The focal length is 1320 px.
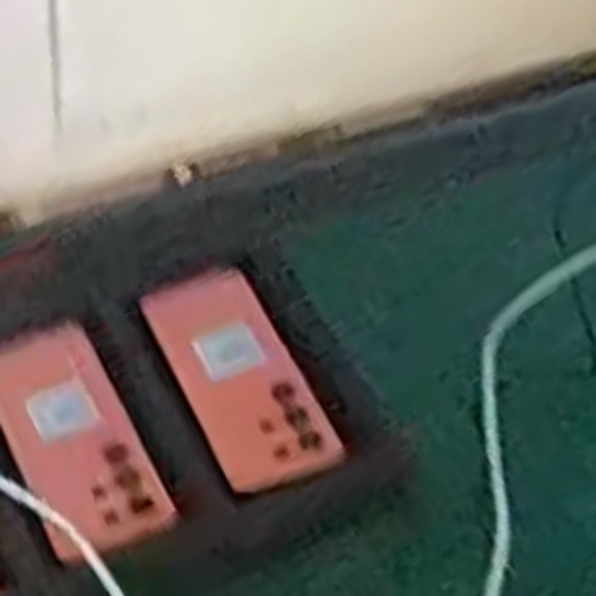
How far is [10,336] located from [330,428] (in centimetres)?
21.3

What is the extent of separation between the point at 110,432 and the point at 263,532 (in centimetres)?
12.4

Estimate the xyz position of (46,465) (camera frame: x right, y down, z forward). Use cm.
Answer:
(-15.5, 10.3, 80.7)

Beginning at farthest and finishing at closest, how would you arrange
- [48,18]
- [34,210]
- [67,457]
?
[67,457] > [34,210] > [48,18]

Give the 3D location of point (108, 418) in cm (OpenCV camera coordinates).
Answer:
(-11.9, 7.6, 83.0)

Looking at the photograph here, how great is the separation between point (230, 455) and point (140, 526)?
0.264 feet

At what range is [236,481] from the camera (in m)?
0.819

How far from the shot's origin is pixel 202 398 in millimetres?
843

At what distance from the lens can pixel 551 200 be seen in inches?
26.32

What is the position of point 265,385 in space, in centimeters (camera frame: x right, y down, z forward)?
(-2.1, 5.5, 84.1)

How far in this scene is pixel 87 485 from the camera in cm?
79.7

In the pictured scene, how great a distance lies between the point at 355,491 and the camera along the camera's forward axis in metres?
0.754

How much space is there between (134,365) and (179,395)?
3.7 centimetres

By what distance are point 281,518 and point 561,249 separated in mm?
223

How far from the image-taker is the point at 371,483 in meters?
0.750

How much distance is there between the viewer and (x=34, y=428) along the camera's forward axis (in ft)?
2.699

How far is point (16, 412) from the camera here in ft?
2.701

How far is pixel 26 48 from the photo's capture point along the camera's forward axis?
295 millimetres

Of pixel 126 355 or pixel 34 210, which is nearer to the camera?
pixel 34 210

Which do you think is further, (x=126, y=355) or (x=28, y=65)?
(x=126, y=355)

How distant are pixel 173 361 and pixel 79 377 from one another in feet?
0.205

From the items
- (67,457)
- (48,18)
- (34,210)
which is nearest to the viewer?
(48,18)

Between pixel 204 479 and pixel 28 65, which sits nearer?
pixel 28 65
